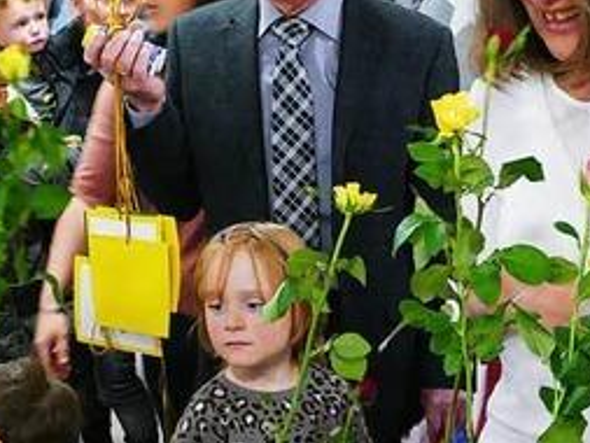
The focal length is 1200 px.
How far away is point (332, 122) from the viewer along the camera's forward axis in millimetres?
2019

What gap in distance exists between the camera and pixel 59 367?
229 centimetres

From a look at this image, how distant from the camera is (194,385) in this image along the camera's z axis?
2562 mm

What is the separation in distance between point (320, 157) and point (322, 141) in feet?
0.09

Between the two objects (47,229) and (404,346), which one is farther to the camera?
(47,229)

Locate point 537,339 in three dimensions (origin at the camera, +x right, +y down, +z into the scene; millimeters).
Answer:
(231, 112, 1123)

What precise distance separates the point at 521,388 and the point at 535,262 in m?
0.28

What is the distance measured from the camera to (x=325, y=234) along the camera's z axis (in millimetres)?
2049

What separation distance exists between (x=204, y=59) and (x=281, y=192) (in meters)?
0.26

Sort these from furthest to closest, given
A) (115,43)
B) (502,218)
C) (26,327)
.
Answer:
(26,327), (115,43), (502,218)

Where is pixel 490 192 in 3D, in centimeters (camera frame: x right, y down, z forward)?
(22, -3, 131)

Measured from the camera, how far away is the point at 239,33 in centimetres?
205

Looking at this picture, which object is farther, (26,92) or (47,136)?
(26,92)

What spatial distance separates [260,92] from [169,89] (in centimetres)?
17

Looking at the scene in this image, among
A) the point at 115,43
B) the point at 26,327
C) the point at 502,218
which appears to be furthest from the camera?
the point at 26,327

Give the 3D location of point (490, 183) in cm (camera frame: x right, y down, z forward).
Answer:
(20, -4, 122)

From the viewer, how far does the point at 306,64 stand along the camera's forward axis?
203 cm

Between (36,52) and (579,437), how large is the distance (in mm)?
2452

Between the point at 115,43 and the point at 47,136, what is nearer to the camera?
the point at 47,136

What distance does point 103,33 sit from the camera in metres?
1.82

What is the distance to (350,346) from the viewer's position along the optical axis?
4.36 feet

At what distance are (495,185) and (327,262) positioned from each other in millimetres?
321

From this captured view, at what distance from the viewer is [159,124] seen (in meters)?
1.97
